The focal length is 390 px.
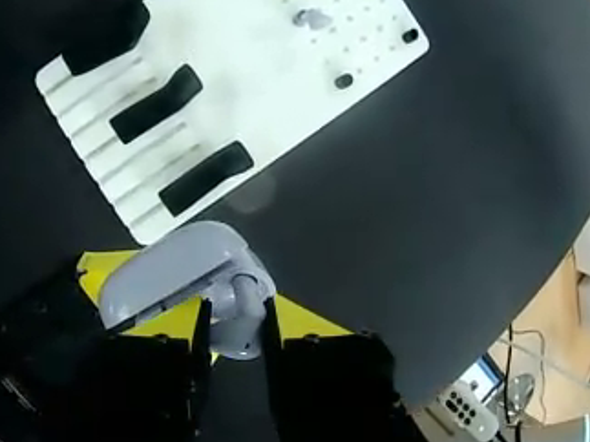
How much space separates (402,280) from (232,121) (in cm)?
20.6

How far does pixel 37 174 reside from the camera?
0.244 m

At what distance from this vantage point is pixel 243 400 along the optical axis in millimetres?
322

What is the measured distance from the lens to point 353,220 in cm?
32.0

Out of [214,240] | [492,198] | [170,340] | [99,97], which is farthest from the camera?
[492,198]

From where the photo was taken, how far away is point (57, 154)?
24.6cm

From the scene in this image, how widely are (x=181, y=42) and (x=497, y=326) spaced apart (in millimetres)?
436

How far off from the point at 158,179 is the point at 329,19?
171 millimetres

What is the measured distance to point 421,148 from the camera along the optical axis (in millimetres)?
327

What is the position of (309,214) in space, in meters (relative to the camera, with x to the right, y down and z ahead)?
(0.012, -0.005, 0.309)

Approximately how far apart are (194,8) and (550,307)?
5.703 feet

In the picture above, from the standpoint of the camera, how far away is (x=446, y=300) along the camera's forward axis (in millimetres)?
366

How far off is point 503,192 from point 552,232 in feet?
0.382

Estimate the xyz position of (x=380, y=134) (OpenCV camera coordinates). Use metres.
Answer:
(0.073, -0.071, 0.314)

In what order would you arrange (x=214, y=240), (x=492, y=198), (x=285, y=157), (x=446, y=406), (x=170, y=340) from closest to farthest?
(x=170, y=340) < (x=214, y=240) < (x=285, y=157) < (x=492, y=198) < (x=446, y=406)

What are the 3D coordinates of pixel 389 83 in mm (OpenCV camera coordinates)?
(83, -115, 308)

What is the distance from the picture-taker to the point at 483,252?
14.56 inches

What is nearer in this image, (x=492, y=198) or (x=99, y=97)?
(x=99, y=97)

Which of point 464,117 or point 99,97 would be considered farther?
point 464,117

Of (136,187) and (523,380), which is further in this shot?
(523,380)

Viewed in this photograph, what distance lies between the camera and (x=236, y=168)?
250mm

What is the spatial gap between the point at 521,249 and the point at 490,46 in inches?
8.80

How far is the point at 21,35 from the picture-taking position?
0.719ft
